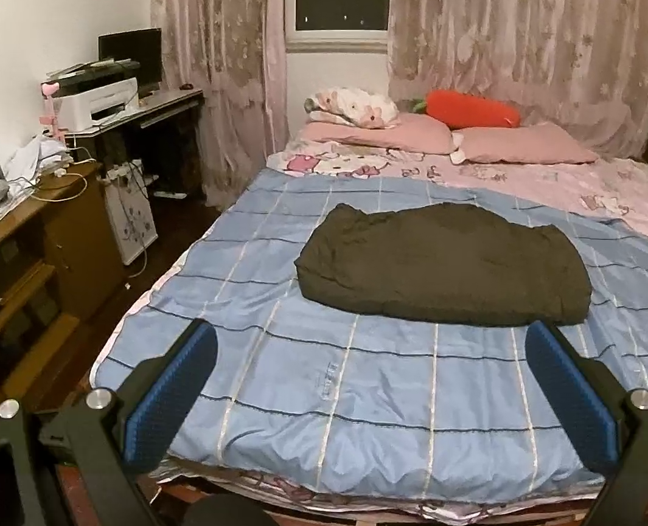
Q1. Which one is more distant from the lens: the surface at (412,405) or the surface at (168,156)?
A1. the surface at (168,156)

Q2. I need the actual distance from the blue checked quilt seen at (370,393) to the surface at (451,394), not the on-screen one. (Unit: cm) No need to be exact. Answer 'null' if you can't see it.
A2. 13 centimetres

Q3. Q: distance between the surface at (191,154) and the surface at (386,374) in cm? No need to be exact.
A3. 190 centimetres

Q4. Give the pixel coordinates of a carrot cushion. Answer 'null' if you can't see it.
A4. (471,109)

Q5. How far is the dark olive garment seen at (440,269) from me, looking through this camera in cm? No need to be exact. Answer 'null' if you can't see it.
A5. 71 centimetres

